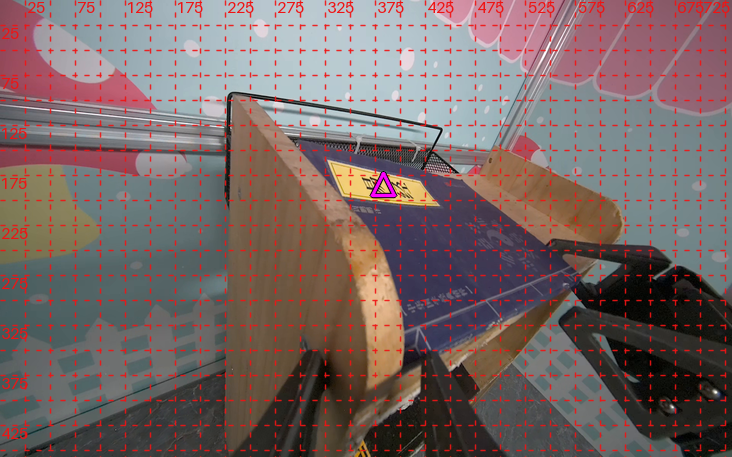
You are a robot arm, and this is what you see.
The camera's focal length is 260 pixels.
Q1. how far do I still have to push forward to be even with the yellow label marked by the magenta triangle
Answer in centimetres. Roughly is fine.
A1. 11

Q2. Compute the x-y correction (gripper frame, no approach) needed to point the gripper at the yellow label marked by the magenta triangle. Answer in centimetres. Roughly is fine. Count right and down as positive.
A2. [1, -3]

